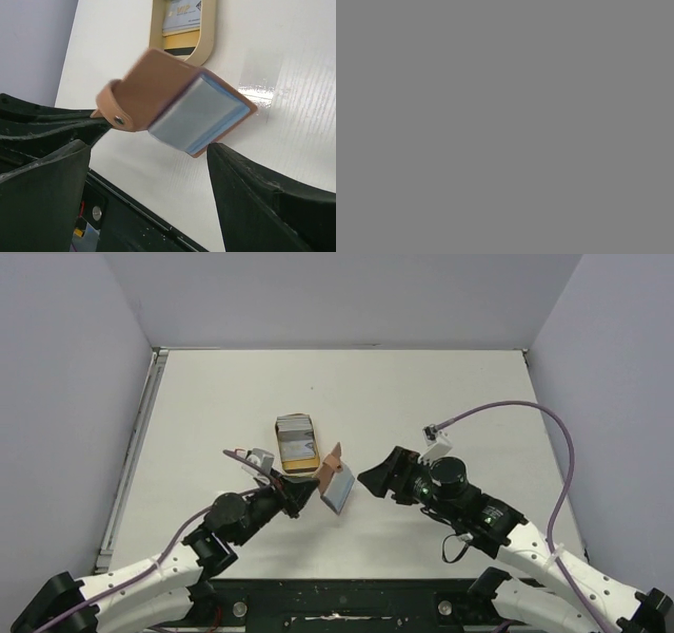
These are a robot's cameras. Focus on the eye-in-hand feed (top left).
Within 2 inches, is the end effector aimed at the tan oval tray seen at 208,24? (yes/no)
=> no
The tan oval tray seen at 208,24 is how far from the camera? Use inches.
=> 13.7 inches
